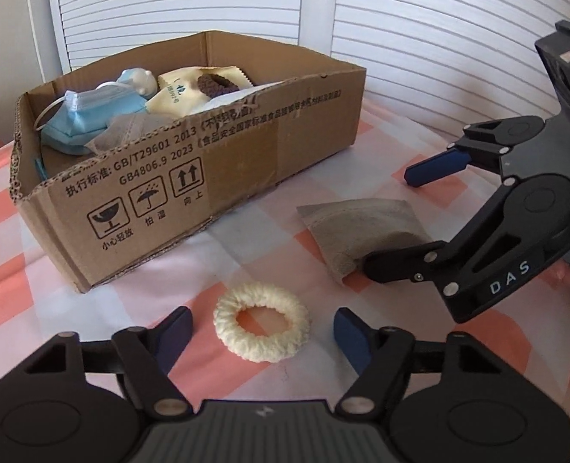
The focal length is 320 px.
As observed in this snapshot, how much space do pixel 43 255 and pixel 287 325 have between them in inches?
6.91

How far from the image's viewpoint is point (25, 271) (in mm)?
167

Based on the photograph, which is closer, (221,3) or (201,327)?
(201,327)

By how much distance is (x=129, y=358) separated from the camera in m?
0.075

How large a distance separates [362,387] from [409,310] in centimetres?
11.5

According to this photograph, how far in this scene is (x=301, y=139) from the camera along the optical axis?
0.724 feet

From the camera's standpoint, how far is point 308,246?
201 millimetres

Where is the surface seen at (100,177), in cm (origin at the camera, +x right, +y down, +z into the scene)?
(-8.5, -2.5, 12.8)

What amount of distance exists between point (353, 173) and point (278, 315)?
0.143 metres

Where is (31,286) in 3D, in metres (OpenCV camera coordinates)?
(-0.167, 0.036, 0.160)

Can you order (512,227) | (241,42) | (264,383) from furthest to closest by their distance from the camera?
1. (241,42)
2. (264,383)
3. (512,227)

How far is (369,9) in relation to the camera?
0.350 meters

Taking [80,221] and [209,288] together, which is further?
[209,288]

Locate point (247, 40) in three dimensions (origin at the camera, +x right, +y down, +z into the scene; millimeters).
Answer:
(-39, -216, 311)

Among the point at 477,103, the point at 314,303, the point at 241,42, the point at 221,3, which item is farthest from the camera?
the point at 221,3

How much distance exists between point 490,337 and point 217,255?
0.575 ft

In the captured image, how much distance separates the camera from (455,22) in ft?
1.015

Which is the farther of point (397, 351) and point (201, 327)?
point (201, 327)

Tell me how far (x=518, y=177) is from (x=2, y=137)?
107.7 centimetres

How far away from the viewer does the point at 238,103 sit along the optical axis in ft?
0.540

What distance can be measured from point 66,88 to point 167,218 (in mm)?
248

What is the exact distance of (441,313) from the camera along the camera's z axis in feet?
0.550

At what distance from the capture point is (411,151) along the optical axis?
28.5 centimetres
